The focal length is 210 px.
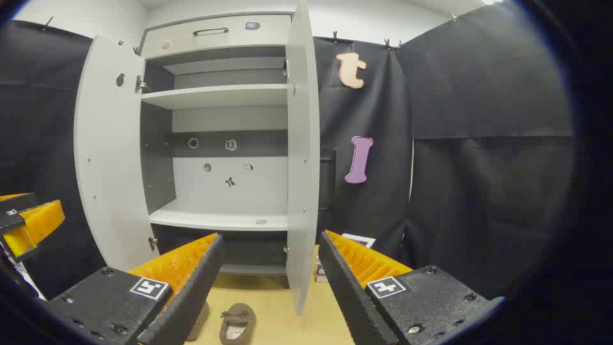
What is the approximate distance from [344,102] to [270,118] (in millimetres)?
504

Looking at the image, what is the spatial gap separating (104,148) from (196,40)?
44.6cm

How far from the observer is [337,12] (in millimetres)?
1006

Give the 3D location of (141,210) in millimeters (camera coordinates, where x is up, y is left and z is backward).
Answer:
(-150, 487, -464)

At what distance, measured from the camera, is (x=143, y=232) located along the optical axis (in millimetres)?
453

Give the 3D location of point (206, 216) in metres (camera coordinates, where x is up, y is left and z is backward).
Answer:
(-0.172, 0.324, -0.609)

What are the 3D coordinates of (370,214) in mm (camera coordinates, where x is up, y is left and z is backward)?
(-294, -405, -1213)

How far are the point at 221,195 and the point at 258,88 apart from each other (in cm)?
54.3

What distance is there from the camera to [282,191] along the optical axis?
2.823 feet

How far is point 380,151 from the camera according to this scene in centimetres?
114.1

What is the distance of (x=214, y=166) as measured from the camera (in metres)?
0.788

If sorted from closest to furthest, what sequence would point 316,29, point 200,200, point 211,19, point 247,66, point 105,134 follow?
1. point 105,134
2. point 211,19
3. point 247,66
4. point 200,200
5. point 316,29

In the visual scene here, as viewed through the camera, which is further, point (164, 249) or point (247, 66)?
point (247, 66)

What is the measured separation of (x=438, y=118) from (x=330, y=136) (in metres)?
0.636

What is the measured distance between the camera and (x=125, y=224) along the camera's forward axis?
37.0 centimetres

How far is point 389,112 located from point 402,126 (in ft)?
0.417

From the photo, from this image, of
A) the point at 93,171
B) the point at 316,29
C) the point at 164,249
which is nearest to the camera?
the point at 93,171

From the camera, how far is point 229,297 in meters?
0.553

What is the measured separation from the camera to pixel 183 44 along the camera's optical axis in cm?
41.6

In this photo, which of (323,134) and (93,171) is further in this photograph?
(323,134)

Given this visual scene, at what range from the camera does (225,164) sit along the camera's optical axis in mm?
798

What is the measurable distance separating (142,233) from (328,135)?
1.004 m
